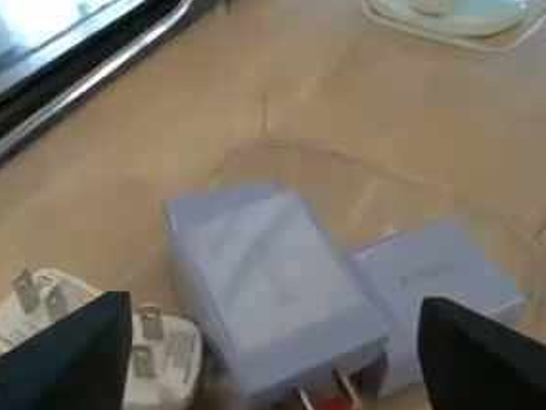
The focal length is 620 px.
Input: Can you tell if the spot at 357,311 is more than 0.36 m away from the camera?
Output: Nope
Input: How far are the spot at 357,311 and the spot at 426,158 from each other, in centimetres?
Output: 15.1
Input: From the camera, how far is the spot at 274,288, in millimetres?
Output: 184
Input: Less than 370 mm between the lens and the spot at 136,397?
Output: Yep
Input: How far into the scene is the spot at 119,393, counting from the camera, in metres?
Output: 0.096
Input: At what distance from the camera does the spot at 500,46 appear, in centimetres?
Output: 39.1
